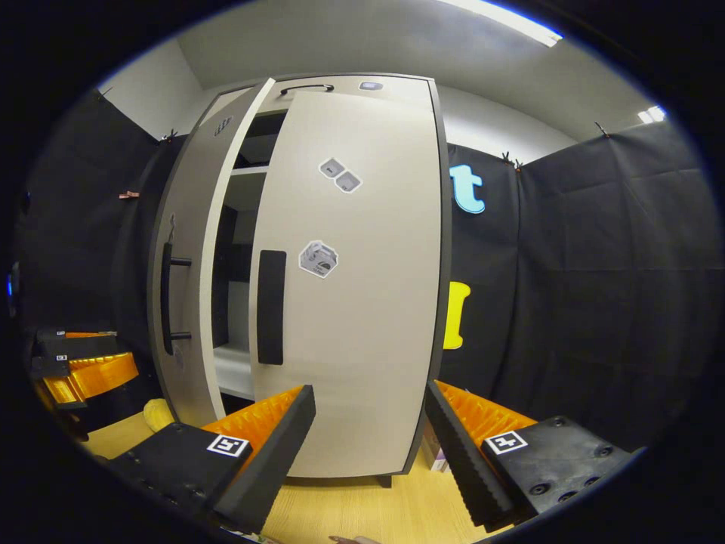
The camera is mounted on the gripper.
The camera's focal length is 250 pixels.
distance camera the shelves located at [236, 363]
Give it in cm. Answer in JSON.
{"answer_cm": 47.0}

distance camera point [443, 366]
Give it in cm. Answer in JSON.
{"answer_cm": 92.3}

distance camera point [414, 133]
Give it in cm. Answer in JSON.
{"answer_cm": 30.6}

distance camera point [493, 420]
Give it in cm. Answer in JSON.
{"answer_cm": 7.8}

